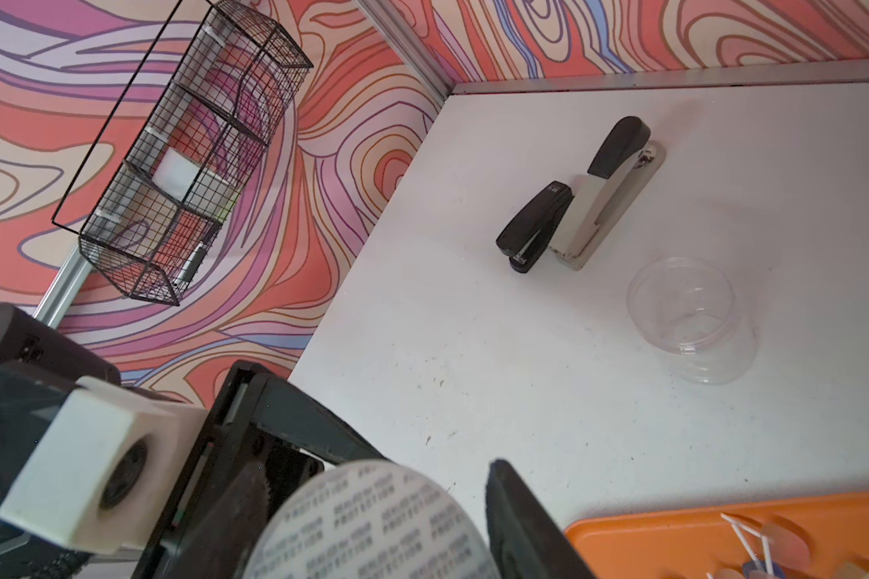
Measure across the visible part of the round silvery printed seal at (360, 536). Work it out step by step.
Actual size ≈ 5.0 cm
Edges: (260, 536), (481, 536)
Apparent size = 481 − 260 = 221 px
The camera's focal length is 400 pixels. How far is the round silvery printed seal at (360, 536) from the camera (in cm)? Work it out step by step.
Distance from the camera = focal length × actual size ÷ apparent size = 400 × 5.0 ÷ 221 = 9.0 cm
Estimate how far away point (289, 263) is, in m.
0.760
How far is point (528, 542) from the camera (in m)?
0.070
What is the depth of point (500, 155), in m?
0.602
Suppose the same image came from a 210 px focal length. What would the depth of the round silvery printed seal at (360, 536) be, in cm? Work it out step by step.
Distance from the camera = focal length × actual size ÷ apparent size = 210 × 5.0 ÷ 221 = 4.8 cm
